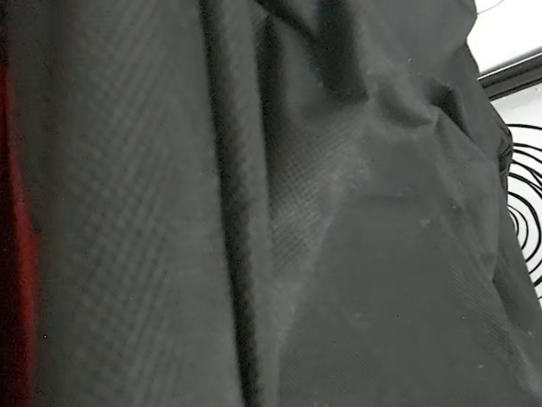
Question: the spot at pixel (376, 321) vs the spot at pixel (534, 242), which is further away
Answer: The spot at pixel (534, 242) is further.

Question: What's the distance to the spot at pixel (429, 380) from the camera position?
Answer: I'd say 158 mm.

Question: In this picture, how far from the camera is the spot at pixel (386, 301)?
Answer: About 148 mm from the camera.

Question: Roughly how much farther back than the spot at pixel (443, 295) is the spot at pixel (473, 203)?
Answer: The gap is 68 mm.

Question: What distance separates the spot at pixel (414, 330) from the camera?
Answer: Estimated at 158 mm.

